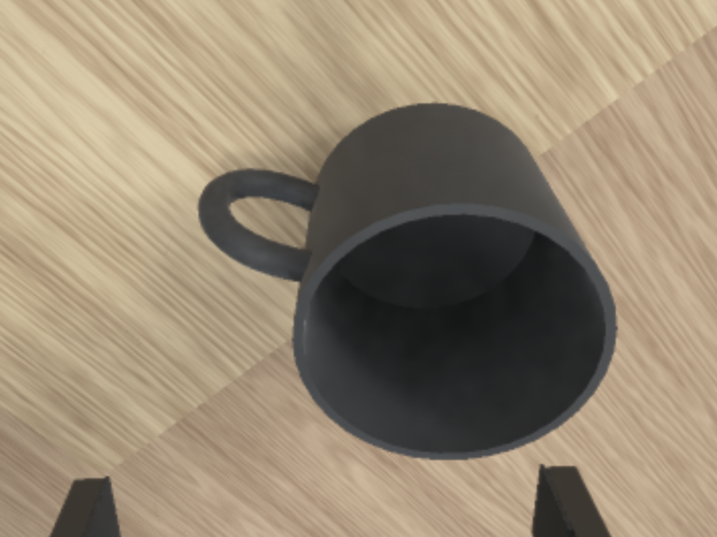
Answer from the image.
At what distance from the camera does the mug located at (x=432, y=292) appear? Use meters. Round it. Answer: 0.27 m
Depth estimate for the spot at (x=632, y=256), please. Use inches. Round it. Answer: 11 in
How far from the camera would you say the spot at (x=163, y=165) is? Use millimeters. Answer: 248 mm
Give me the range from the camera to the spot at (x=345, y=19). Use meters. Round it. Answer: 0.22 m
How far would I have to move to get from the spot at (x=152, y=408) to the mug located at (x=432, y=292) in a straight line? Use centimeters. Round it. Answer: 14 cm
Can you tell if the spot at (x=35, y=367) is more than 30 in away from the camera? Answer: no
